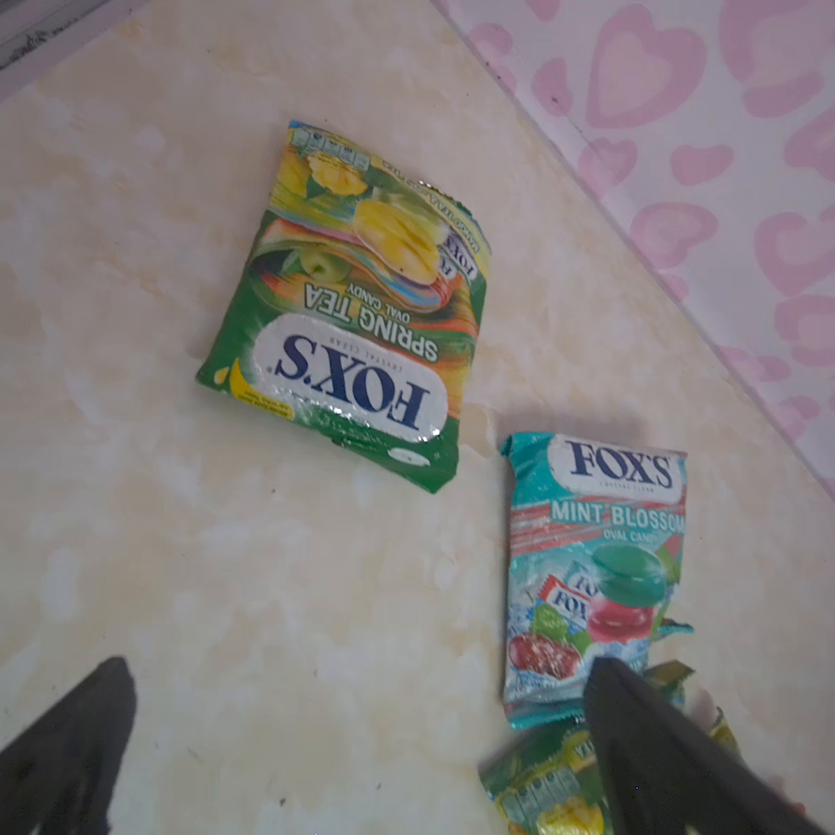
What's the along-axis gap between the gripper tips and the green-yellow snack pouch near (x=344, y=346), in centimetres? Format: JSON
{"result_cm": 14.6}
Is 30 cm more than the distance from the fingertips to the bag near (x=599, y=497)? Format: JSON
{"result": true}
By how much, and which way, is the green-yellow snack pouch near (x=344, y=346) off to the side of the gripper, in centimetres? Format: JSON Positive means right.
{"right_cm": -0.3}
